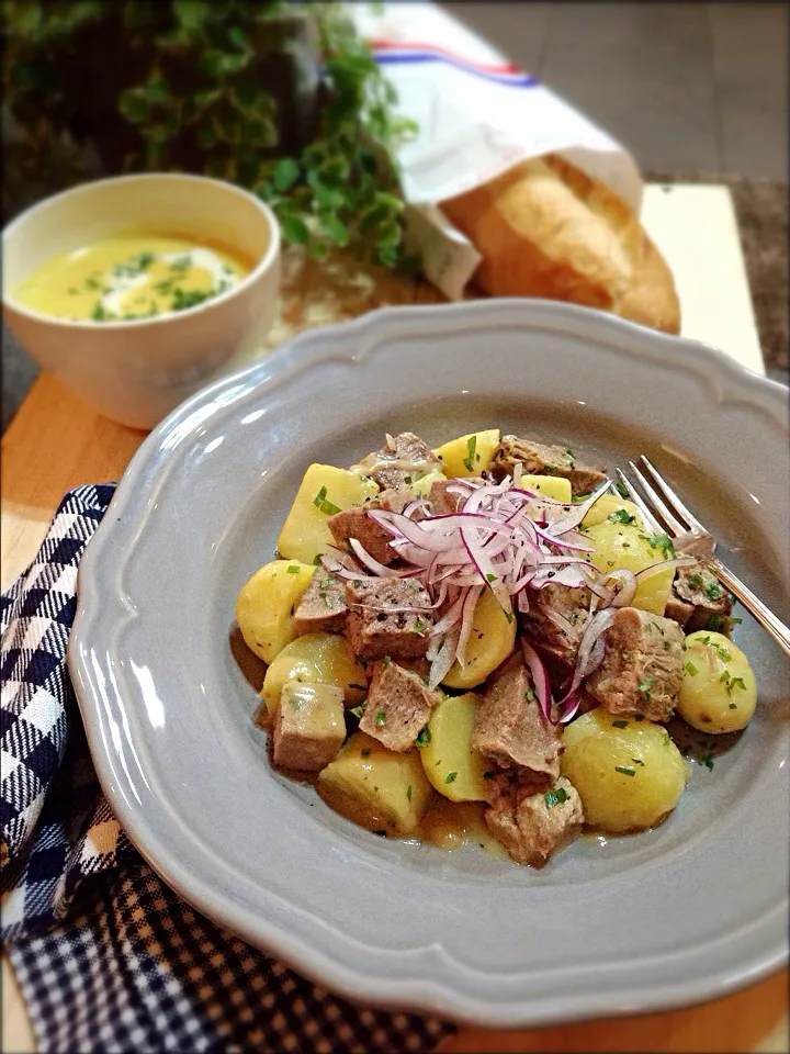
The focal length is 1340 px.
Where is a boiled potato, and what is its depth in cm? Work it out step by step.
Location: (622, 771)
Edge pixels: (571, 724), (670, 811)
Size in the image = √((670 - 571)² + (811 - 724)²) = 132 px
Actual size ≈ 4.2 cm
Depth = focal length · actual size / size in the image = 1340 · 4.2 / 132 = 42.6 cm
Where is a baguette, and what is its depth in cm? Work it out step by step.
Location: (564, 244)
Edge pixels: (446, 200), (678, 303)
Size in the image = √((678 - 446)² + (303 - 200)²) = 254 px
Actual size ≈ 11.1 cm
Depth = focal length · actual size / size in the image = 1340 · 11.1 / 254 = 58.6 cm
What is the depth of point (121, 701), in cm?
42.1
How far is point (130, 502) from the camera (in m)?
0.464
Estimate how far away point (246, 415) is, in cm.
49.8
